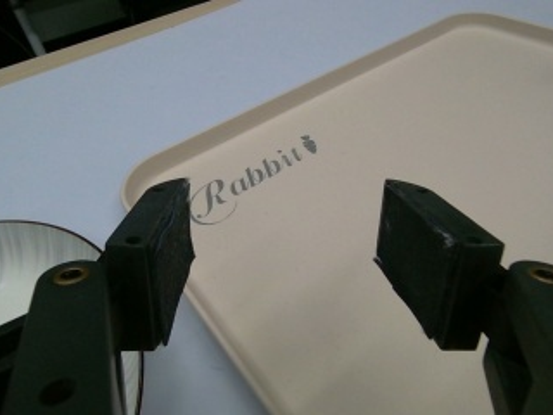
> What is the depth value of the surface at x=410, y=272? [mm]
94 millimeters
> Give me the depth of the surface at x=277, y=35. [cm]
38.9 centimeters
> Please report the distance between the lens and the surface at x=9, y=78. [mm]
347 millimeters
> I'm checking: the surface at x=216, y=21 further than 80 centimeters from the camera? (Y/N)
N
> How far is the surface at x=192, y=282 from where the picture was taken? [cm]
18.4 centimeters
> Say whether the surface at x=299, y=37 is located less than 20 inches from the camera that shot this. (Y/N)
Y
